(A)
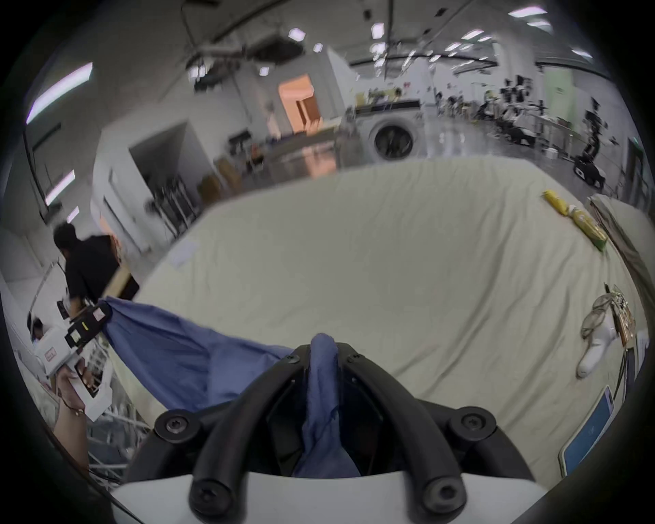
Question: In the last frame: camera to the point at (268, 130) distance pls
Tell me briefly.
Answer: Maybe 5121 mm.

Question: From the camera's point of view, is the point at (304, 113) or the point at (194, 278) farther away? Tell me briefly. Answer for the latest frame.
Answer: The point at (304, 113) is further away.

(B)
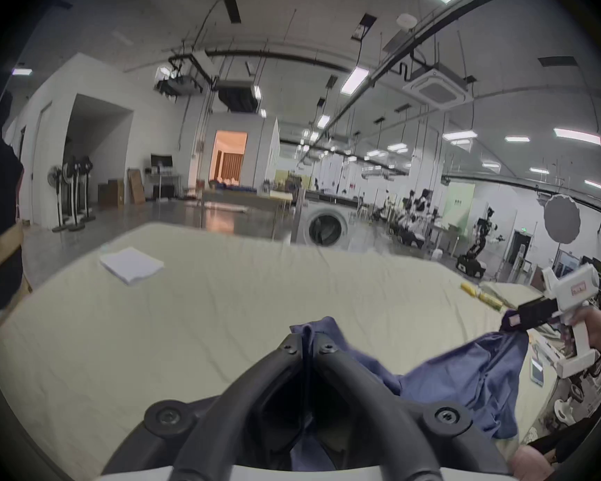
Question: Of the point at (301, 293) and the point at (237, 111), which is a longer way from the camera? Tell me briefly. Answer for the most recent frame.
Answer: The point at (237, 111) is the more distant one.

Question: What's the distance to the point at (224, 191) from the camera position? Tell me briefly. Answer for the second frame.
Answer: I'd estimate 1644 mm.

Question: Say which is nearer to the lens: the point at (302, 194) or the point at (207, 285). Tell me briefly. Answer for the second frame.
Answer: The nearer one is the point at (207, 285).

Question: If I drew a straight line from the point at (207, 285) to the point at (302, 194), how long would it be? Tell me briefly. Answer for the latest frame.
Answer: Straight line: 1634 mm.

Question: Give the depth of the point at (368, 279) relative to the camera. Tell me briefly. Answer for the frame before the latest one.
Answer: That's 372 mm.

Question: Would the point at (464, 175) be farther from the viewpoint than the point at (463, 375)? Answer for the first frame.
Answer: Yes

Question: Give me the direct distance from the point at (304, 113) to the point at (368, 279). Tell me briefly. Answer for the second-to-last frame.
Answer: Approximately 7035 mm.

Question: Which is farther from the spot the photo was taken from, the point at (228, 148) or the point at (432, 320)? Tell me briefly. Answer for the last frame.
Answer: I'd go with the point at (228, 148).

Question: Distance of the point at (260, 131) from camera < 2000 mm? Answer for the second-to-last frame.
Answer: No

